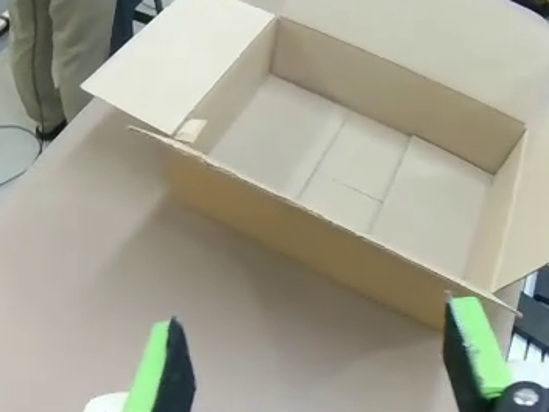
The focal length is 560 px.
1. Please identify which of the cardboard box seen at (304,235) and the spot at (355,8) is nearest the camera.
The cardboard box seen at (304,235)
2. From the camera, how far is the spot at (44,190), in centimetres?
About 62.5 cm
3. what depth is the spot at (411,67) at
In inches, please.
About 26.2 in
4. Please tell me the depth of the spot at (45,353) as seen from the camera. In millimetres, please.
About 524 mm
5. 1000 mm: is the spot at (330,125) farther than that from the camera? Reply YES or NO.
NO
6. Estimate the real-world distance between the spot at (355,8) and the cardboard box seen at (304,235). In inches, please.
About 11.6 in
